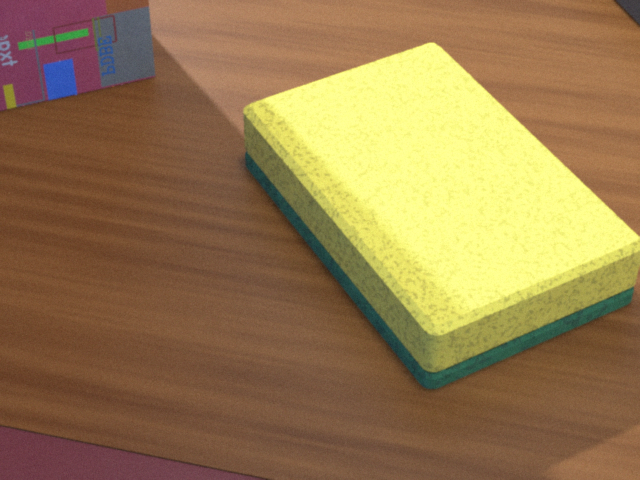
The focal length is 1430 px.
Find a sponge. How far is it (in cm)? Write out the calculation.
Location: (439, 212)
Edges: (339, 283), (528, 132)
Span in pixels = √((528 - 339)² + (283 - 132)²) = 242 px
Physical span ≈ 7.3 cm
Distance from the camera = focal length × physical span / span in pixels = 1430 × 7.3 / 242 = 43.1 cm
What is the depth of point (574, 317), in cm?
39.6
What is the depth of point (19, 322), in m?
0.400
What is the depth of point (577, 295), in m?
0.389
